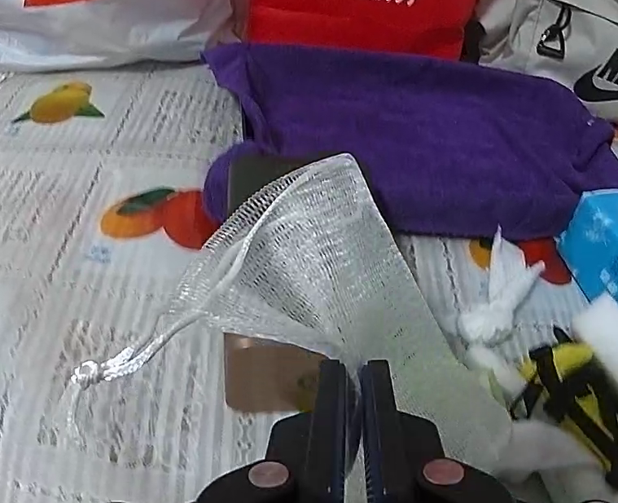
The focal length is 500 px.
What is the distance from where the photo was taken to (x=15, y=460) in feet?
0.631

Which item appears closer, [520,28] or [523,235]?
[523,235]

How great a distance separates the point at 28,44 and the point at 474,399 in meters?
0.475

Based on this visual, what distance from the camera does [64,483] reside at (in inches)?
7.50

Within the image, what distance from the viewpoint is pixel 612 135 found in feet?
1.313

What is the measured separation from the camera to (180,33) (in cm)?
41.9

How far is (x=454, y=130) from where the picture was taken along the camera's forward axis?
17.11 inches

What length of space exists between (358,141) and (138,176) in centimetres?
17.4

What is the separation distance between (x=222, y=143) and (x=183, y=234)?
0.327ft

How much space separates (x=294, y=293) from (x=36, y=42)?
0.425m

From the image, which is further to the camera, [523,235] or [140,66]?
[140,66]

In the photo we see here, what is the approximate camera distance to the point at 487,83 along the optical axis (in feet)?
1.555

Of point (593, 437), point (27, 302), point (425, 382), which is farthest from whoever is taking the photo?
point (27, 302)

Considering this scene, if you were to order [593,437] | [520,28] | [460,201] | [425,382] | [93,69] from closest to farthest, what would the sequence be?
[425,382] < [593,437] < [460,201] < [93,69] < [520,28]

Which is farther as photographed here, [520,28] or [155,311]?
[520,28]

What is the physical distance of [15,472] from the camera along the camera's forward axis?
18.8cm

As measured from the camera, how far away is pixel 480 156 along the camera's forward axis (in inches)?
16.09

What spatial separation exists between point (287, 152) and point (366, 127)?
3.19 inches

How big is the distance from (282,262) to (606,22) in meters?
0.529

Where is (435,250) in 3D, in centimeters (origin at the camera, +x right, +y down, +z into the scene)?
(8.4, 0.0, 32.7)

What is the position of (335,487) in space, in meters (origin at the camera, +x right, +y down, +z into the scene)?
(0.004, 0.039, 0.077)

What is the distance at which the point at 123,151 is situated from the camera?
355 millimetres

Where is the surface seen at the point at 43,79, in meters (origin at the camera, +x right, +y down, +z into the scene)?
(-0.258, -0.163, 0.413)
